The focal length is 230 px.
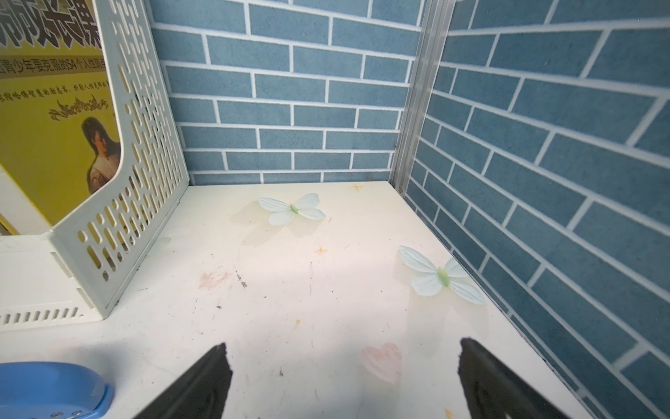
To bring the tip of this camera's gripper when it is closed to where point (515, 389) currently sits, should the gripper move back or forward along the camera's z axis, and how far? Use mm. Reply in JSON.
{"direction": "back", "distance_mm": 29}

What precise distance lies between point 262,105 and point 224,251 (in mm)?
254

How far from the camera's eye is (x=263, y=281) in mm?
269

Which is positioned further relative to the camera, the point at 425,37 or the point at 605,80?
the point at 425,37

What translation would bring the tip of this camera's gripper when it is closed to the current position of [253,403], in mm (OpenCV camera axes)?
(-63, 82, 82)

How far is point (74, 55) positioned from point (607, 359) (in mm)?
572

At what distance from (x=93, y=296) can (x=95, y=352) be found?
0.138 feet

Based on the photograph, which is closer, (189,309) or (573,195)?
(189,309)

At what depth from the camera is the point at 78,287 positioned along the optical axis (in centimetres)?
19.0

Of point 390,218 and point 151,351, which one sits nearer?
point 151,351

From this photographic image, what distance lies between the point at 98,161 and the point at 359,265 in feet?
0.983

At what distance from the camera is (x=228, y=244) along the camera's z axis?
31.0 cm

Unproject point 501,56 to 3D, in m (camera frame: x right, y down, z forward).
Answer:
(0.229, -0.203, 0.324)

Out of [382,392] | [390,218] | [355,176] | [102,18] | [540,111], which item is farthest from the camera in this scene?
[355,176]

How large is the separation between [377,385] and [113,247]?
0.268 metres

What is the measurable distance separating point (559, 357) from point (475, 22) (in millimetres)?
439

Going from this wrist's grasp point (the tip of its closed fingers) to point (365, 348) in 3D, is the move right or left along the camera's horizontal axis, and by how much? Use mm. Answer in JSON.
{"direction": "right", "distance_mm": 28}

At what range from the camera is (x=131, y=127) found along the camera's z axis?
254mm

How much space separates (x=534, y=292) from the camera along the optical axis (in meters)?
0.297

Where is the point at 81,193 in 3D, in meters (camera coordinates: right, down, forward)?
(-0.236, -0.018, 0.218)

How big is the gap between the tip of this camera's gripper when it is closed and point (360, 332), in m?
0.153

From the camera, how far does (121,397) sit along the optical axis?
0.169 metres

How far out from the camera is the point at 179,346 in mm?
202

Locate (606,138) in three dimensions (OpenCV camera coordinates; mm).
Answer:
(259, -68, 224)

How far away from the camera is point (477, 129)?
14.51 inches

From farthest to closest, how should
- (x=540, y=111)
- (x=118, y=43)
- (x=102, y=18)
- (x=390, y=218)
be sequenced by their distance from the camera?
(x=390, y=218)
(x=540, y=111)
(x=118, y=43)
(x=102, y=18)

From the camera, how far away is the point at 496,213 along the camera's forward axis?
1.129 feet
